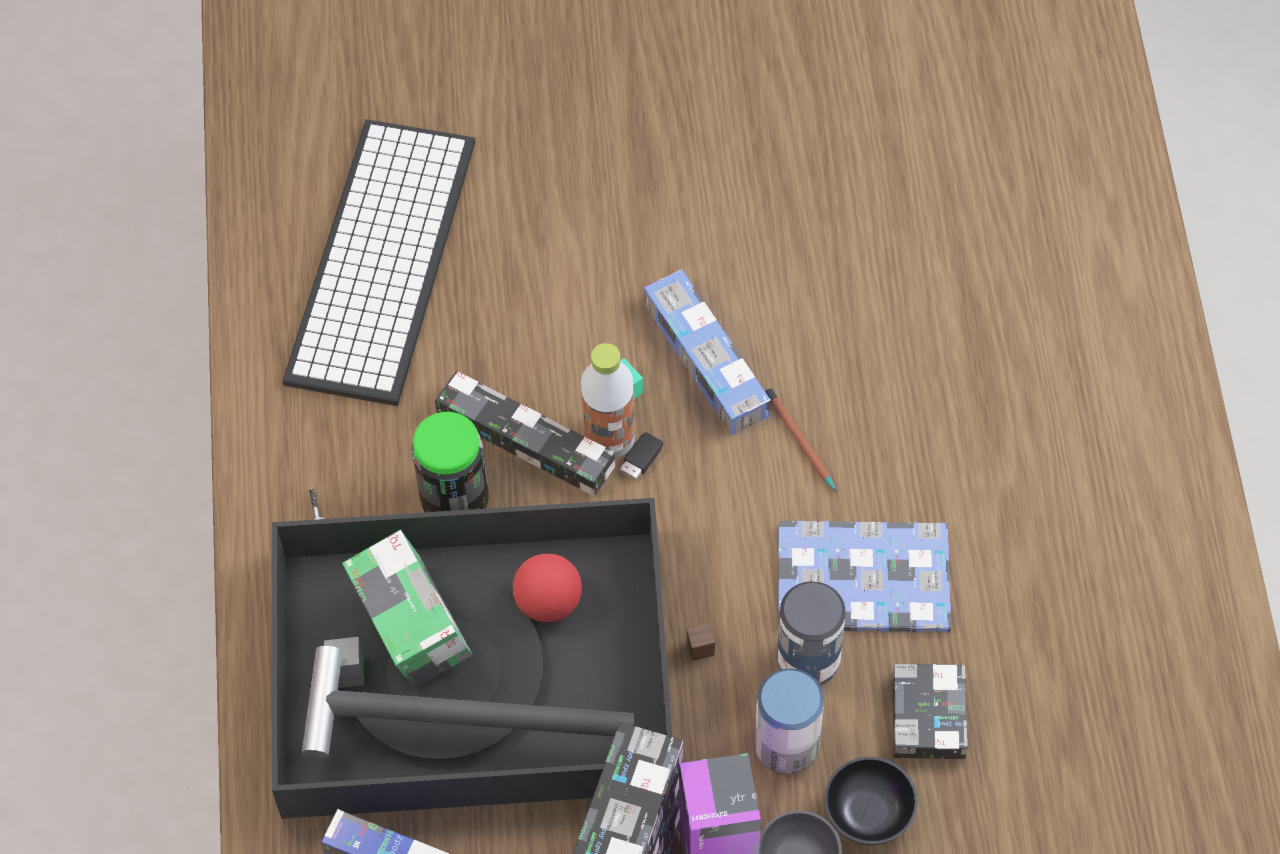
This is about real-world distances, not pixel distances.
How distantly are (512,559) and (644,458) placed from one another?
0.597 ft

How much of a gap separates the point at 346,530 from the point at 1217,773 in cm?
93.1

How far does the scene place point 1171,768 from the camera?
289.2cm

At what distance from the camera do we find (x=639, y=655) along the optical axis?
296.0 cm

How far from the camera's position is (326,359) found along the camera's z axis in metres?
3.126

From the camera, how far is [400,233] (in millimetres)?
3205

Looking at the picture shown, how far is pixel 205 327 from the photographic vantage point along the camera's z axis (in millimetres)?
4172

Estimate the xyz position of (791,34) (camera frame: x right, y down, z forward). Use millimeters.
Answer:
(179, -463, 3354)

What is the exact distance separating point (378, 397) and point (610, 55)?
53.2cm

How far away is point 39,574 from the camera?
3978 millimetres

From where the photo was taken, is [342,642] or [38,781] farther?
[38,781]

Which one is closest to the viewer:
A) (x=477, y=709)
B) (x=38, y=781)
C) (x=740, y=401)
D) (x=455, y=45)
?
(x=477, y=709)

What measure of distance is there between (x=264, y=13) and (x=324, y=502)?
2.188ft

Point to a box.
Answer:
[718,806]

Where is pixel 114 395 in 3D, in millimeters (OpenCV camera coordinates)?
(-761, -46, 4118)

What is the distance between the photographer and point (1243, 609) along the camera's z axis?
117.26 inches

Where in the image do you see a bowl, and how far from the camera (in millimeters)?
(871, 800), 2876 millimeters

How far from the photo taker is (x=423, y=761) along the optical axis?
114.40 inches

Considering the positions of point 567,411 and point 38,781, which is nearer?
point 567,411
